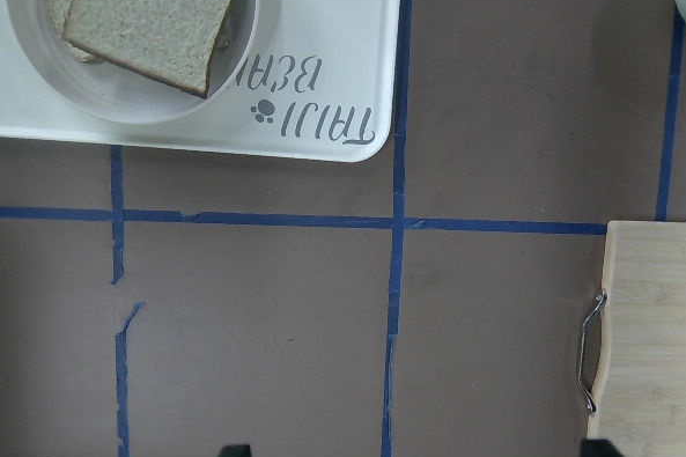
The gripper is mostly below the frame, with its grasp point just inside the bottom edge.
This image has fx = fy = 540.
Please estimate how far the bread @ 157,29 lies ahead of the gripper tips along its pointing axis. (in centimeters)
Estimated 27 centimeters.

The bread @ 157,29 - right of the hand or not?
nope

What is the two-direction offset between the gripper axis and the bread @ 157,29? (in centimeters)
It's 18 centimeters to the left and 20 centimeters up.

